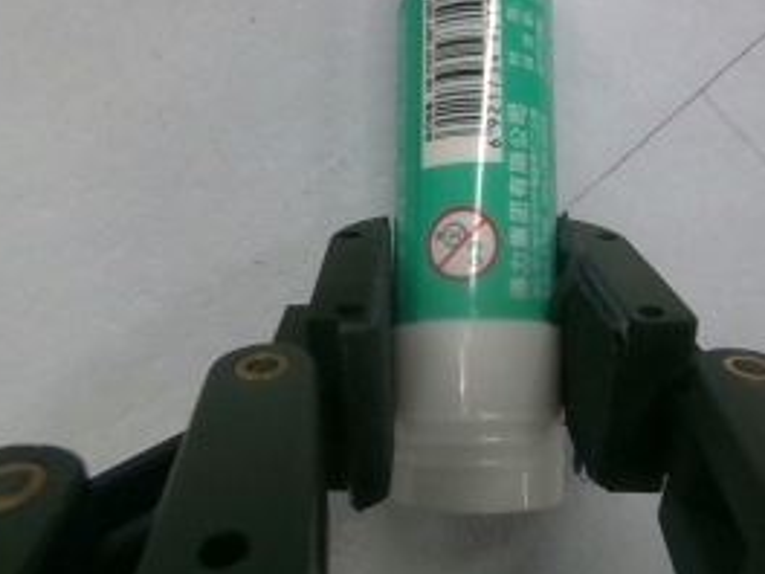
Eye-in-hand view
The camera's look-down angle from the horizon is 81 degrees.
